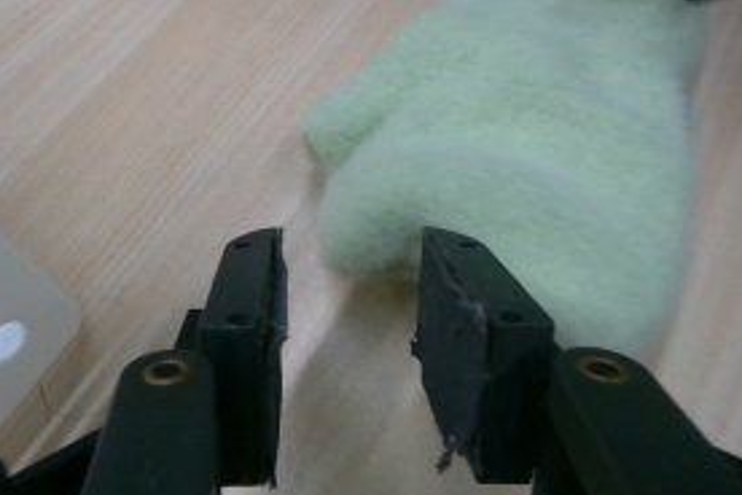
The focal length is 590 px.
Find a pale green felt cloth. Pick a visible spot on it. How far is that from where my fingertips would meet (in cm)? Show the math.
Where the fingertips would meet: pixel (356, 273), depth ≈ 11.4 cm
Pale green felt cloth: pixel (506, 135), depth ≈ 11.8 cm
Ahead = object depth - fingertip depth = 11.8 - 11.4 = 0.4 cm
Right of the fingertips ≈ 3.1 cm
Down from the fingertips ≈ -2.7 cm
Total distance = √(ahead² + right² + down²) = √(0.4² + 3.1² + (-2.7)²) = 4.1 cm
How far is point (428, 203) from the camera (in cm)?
10.9
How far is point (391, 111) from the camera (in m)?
0.13
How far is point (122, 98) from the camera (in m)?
0.17
